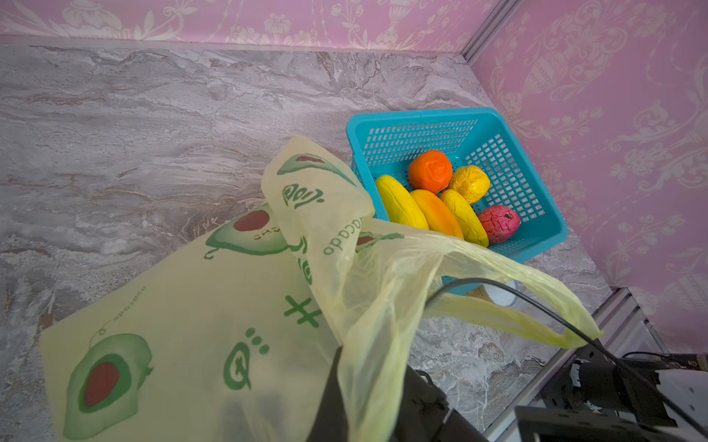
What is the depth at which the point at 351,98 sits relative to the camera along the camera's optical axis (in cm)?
51.7

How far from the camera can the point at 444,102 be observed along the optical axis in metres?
0.628

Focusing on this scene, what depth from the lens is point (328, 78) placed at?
51.5 cm

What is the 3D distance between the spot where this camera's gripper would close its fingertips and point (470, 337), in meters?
0.395

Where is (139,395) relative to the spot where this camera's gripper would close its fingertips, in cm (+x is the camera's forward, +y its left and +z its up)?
(4.5, 11.8, -4.3)

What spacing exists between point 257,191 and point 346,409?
1.146 feet

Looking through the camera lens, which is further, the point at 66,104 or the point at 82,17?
the point at 82,17

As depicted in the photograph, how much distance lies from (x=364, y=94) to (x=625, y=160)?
0.602 m

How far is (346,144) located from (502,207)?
309 millimetres

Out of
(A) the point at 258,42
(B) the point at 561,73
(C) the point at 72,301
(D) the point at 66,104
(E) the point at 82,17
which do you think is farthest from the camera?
(B) the point at 561,73

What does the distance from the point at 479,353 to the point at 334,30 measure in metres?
0.655

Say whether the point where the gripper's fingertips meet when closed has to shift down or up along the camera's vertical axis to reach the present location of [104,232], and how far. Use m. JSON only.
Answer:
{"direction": "up", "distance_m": 0.034}

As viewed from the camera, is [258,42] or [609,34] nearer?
[258,42]

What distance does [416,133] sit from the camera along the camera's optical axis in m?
0.434

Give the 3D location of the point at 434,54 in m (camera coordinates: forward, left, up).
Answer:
(0.697, -0.235, 0.426)

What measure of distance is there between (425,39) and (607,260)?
708mm

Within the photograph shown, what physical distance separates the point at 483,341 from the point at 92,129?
2.125ft

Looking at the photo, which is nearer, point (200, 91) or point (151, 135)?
point (151, 135)

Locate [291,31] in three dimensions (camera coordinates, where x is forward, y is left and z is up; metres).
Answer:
(0.507, 0.122, 0.354)

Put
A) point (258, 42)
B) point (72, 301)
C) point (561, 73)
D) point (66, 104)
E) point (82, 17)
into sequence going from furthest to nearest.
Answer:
point (561, 73)
point (258, 42)
point (82, 17)
point (66, 104)
point (72, 301)

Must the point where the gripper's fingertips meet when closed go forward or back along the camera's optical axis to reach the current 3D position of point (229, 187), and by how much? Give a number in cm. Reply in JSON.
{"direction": "forward", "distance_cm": 26.9}

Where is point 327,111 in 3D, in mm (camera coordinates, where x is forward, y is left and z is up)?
(482, 46, 191)

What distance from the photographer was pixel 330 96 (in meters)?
0.499

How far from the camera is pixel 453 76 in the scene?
689mm

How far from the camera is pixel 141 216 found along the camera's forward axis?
0.312m

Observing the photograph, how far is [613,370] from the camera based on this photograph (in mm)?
391

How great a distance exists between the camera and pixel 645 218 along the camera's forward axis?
552 mm
